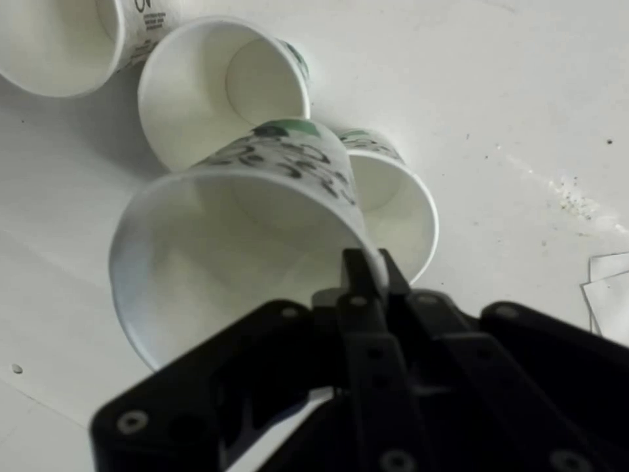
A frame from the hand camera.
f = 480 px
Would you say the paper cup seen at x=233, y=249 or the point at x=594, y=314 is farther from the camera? the point at x=594, y=314
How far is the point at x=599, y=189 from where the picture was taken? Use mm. approximately 344 mm
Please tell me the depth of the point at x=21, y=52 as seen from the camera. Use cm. approximately 25.1 cm
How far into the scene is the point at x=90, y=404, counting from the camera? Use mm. approximately 502 mm
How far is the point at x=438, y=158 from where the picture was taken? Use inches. approximately 13.7 in
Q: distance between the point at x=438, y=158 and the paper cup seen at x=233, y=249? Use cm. approximately 19.4 cm
